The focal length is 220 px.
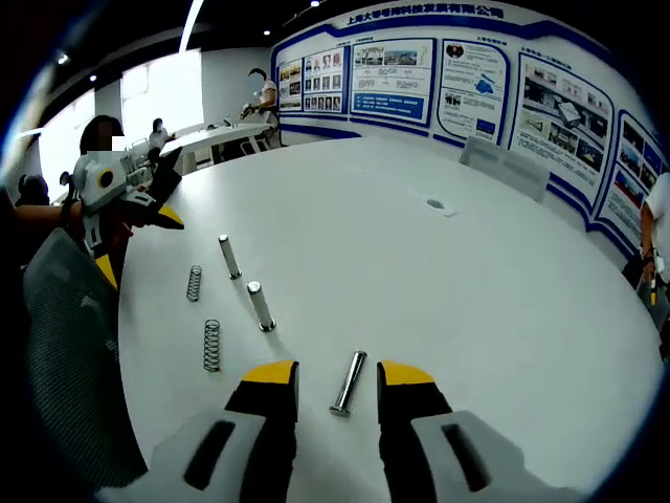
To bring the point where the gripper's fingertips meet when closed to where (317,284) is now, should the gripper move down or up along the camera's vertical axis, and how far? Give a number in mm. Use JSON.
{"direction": "up", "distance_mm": 33}

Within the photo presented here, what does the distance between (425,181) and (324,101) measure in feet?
9.945

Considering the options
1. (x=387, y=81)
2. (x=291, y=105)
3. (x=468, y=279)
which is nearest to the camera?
(x=468, y=279)

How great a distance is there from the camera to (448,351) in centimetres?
18.5

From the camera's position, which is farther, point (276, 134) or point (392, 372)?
point (276, 134)

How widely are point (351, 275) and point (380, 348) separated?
3.95 inches

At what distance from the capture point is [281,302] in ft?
0.750

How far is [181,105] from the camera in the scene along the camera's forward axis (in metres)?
2.413

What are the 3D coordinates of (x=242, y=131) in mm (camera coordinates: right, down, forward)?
(-931, -1229, 1725)

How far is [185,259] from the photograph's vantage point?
0.274 m

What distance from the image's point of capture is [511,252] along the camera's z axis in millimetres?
319

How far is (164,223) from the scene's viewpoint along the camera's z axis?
22.4cm

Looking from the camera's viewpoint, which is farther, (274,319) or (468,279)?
(468,279)

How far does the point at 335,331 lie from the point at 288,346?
47mm

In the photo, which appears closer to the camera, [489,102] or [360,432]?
[360,432]

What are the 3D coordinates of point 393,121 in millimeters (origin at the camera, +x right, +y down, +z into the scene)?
(608, -1556, 2090)

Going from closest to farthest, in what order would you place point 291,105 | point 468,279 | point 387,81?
point 468,279 < point 387,81 < point 291,105

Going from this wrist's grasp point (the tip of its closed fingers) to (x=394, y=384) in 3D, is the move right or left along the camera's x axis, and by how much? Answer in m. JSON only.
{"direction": "right", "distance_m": 0.020}

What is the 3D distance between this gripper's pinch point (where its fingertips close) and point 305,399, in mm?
66

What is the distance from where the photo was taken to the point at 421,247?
31.2cm

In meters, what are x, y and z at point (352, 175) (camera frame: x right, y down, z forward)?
(0.034, -0.215, 0.540)

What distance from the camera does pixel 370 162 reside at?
2.132 ft

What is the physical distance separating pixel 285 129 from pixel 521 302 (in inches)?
177.99

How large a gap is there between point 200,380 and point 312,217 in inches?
11.60

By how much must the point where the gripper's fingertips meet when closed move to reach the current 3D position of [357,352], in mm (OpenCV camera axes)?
(12, 20, 56)

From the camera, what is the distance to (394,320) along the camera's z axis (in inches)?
8.51

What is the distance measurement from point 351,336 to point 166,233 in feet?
1.259
